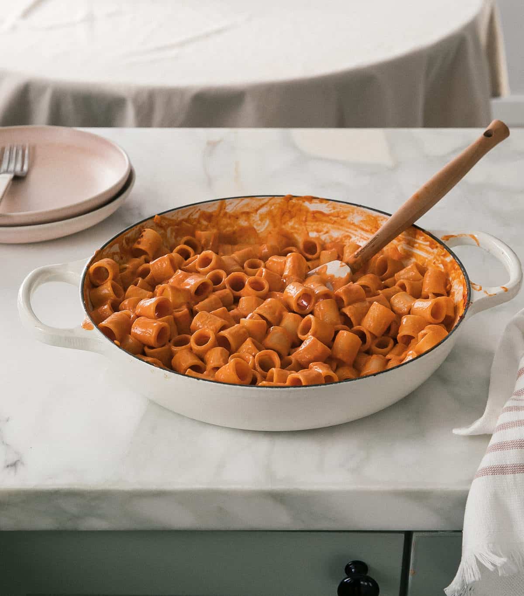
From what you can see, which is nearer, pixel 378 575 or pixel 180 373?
pixel 180 373

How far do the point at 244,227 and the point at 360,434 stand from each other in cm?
39

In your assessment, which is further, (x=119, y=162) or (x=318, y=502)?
(x=119, y=162)

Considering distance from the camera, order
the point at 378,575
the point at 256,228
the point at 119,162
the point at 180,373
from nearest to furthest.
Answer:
the point at 180,373 → the point at 378,575 → the point at 256,228 → the point at 119,162

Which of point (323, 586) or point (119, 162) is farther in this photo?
point (119, 162)

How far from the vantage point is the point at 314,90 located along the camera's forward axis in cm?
180

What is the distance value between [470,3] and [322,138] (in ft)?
4.04

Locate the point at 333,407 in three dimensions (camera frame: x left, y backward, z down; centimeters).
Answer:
(-7, -69, 11)

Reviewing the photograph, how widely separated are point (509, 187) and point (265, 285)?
59 centimetres

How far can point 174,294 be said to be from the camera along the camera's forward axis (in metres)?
0.83

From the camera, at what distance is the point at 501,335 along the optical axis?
0.87 metres

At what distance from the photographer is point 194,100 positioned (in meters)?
1.76

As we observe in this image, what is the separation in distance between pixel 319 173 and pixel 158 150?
33cm

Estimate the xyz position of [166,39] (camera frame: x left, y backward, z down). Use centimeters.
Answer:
(28, -207, -76)

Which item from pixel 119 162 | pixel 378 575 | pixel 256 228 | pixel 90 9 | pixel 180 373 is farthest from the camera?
pixel 90 9

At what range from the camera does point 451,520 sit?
70 centimetres

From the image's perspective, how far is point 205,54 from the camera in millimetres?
1971

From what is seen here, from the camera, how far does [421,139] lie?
1.42 meters

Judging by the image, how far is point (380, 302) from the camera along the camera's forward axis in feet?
2.73

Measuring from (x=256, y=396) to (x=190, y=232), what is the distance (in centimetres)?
39

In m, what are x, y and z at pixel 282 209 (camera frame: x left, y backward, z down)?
(-0.03, -1.00, -0.13)

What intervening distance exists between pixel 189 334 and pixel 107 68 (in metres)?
1.30

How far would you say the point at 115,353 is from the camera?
2.34 ft
